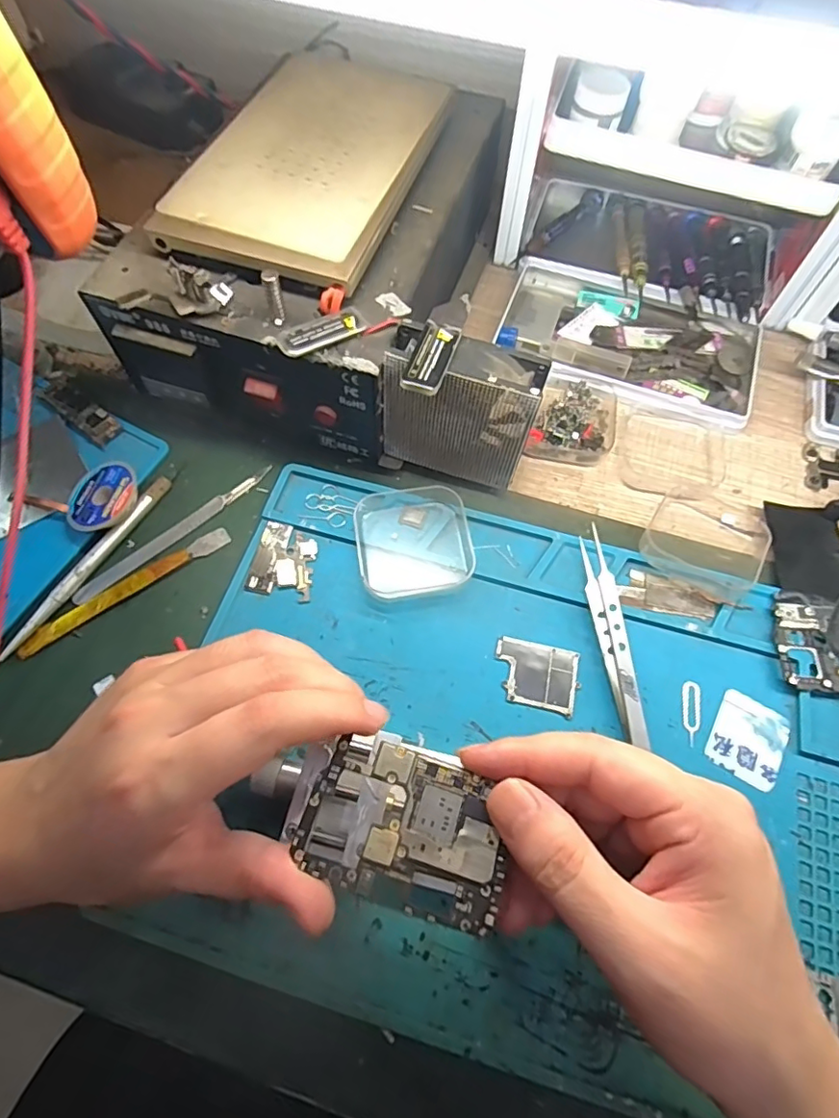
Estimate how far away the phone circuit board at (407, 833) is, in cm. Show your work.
Endpoints: (294, 791), (507, 862)
Actual span ≈ 7.7 cm
Span in the image = √((507 - 294)² + (862 - 791)²) = 225 px
Focal length ≈ 550 px
Distance from the camera = focal length × actual span / span in the image = 550 × 7.7 / 225 = 18.8 cm
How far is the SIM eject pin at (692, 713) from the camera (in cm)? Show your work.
Endpoints: (691, 681), (691, 745)
Actual span ≈ 3.3 cm
Span in the image = 745 - 681 = 64 px
Distance from the camera = focal length × actual span / span in the image = 550 × 3.3 / 64 = 28.4 cm
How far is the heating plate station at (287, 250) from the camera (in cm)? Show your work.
Endpoints: (370, 67), (227, 410)
Actual span ≈ 23.3 cm
Span in the image = √((370 - 227)² + (410 - 67)²) = 372 px
Distance from the camera = focal length × actual span / span in the image = 550 × 23.3 / 372 = 34.4 cm
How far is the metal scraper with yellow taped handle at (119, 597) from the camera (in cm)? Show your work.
Endpoints: (16, 653), (227, 532)
Actual span ≈ 13.7 cm
Span in the image = √((227 - 16)² + (653 - 532)²) = 243 px
Distance from the camera = focal length × actual span / span in the image = 550 × 13.7 / 243 = 31.0 cm
